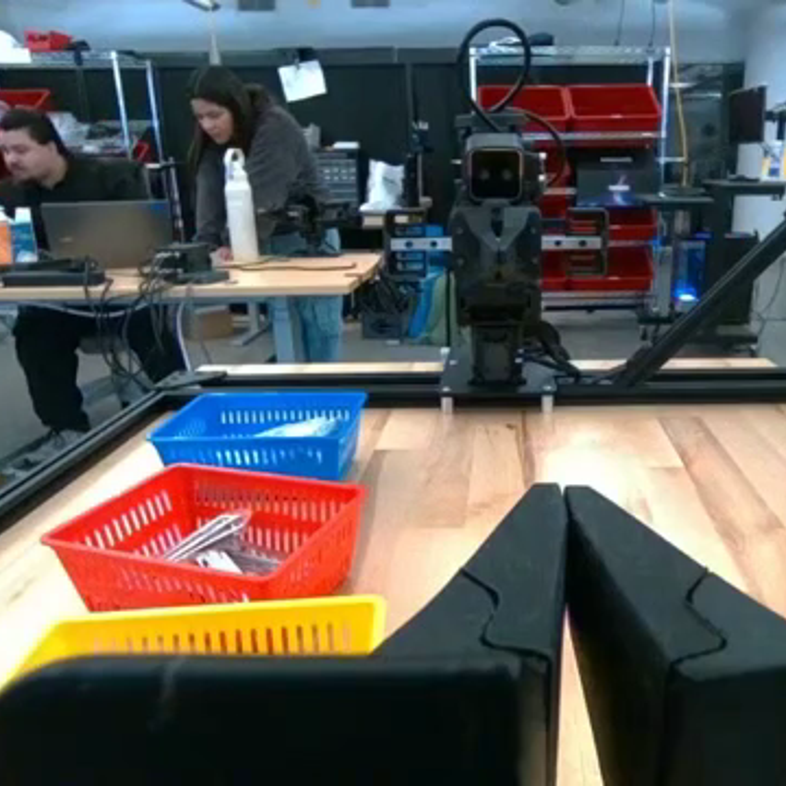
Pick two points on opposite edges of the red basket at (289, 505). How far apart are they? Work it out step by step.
Actual size ~ 16.9 cm
Edges: (47, 544), (356, 524)
Size in the image = sqrt((356 - 47)**2 + (544 - 524)**2) = 310 px
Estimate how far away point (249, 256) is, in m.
2.537
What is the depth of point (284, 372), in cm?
87.2
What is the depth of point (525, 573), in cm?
7.6
